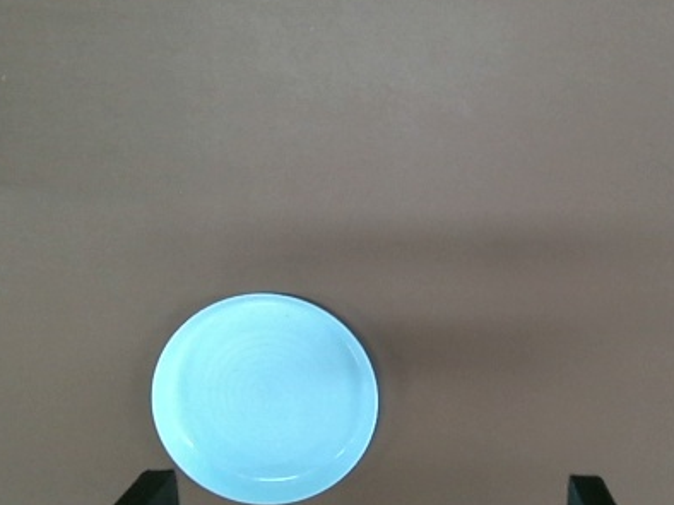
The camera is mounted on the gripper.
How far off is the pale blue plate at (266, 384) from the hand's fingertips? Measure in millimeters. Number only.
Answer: 416
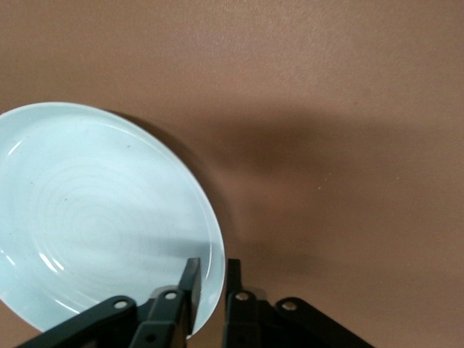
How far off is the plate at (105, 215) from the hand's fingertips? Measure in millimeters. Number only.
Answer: 88
